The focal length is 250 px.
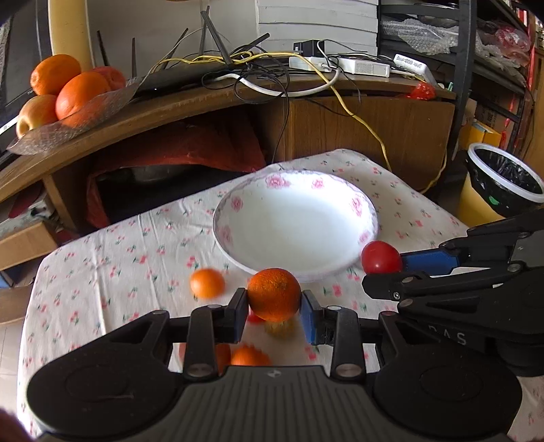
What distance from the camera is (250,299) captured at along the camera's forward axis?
143 millimetres

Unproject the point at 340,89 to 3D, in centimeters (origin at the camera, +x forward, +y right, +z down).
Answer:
(36.1, 11.3, -24.4)

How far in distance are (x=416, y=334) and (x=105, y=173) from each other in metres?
0.465

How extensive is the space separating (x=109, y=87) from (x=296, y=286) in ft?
1.176

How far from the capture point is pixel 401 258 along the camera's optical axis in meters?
0.162

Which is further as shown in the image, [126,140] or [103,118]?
[126,140]

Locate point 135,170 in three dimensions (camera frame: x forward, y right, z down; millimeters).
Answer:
(401, -249, -118)

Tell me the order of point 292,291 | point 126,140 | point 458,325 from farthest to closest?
point 126,140 > point 292,291 > point 458,325

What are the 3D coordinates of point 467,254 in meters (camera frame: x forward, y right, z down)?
(0.126, 0.125, 0.012)

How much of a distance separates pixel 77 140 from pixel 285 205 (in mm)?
303

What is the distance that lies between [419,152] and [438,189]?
20.0 cm

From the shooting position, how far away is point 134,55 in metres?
0.439

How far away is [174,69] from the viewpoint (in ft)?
1.361

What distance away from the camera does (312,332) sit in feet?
0.352

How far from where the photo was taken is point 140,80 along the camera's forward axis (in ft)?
0.988

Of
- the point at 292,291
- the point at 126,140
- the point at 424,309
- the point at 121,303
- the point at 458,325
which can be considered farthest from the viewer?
the point at 126,140

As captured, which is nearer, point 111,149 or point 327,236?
point 327,236

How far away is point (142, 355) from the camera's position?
60 mm

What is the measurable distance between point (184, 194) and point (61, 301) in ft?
0.902

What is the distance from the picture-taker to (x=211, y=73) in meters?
0.365

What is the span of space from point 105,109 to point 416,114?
1.834 ft

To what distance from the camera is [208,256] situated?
0.910 feet

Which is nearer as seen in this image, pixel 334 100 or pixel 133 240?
pixel 133 240
